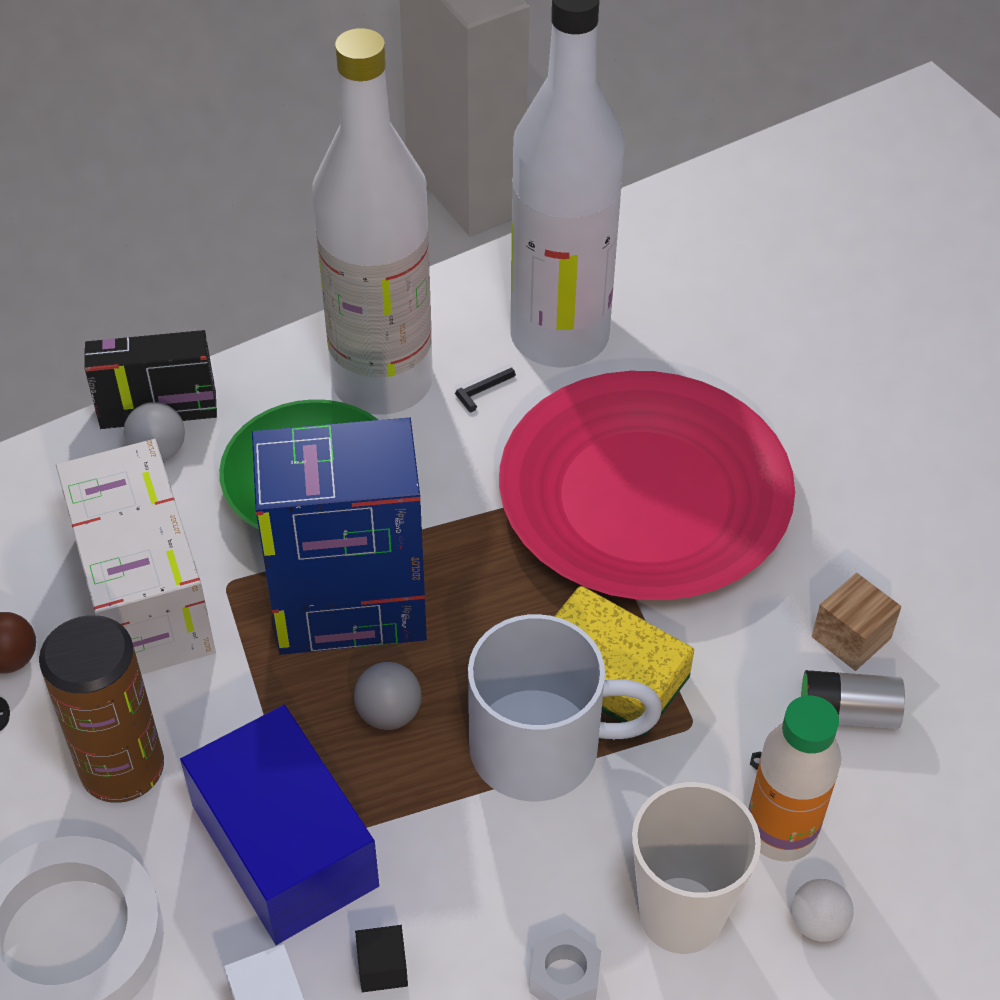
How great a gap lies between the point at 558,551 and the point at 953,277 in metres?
0.42

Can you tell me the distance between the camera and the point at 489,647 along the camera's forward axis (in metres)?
1.08

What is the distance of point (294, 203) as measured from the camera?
8.815 ft

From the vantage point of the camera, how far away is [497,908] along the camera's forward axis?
105.1 cm

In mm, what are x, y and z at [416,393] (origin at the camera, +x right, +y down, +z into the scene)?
(-61, -78, 1293)

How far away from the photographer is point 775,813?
1033 mm

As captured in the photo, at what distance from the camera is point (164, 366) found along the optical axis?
124.2 cm

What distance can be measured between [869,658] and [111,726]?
490 millimetres

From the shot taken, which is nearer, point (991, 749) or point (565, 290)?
point (991, 749)

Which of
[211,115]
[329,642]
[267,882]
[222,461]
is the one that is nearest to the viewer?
[267,882]

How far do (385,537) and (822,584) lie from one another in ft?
1.04

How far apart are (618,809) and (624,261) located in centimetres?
48.7

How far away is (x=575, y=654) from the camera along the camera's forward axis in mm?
1092

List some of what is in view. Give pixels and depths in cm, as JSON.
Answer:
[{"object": "cup", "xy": [691, 858], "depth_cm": 104.5}, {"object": "box", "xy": [341, 534], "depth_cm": 106.9}]

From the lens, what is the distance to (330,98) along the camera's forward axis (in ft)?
9.33

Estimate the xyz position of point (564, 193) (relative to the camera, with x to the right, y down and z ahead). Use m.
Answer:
(0.044, -0.207, 1.191)

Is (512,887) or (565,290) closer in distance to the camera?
(512,887)

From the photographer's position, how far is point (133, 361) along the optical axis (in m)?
1.24
